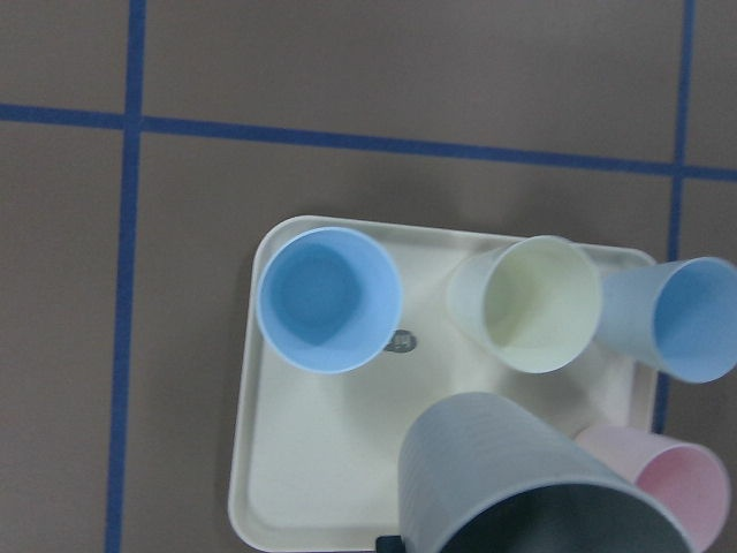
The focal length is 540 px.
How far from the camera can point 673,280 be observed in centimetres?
37.1

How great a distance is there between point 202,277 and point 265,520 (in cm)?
16.6

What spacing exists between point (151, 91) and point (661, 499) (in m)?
0.436

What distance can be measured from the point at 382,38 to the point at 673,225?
0.870ft

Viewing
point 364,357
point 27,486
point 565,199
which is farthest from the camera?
point 565,199

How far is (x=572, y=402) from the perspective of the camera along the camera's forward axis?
1.325 ft

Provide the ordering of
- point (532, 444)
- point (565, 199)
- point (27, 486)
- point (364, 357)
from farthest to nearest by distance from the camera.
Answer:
point (565, 199) → point (27, 486) → point (364, 357) → point (532, 444)

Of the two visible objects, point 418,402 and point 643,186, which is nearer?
point 418,402

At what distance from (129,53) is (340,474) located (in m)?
0.306

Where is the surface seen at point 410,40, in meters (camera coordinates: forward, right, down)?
(0.370, 0.029, -0.165)

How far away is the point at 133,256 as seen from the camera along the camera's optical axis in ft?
1.109

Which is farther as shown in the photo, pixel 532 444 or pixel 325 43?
pixel 325 43

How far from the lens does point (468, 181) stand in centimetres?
38.3

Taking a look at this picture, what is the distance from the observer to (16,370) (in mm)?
326

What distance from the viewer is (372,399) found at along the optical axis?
0.371 metres

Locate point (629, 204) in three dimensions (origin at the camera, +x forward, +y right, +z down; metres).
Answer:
(0.411, 0.200, -0.058)

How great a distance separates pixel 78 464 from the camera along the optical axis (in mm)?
335

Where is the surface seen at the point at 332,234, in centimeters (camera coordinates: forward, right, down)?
(28.8, -2.0, -2.4)

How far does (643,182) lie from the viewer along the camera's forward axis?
413 mm

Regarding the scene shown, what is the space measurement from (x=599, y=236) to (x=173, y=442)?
1.105ft

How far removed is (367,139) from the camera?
0.367 metres

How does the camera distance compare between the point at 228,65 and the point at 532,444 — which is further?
the point at 228,65
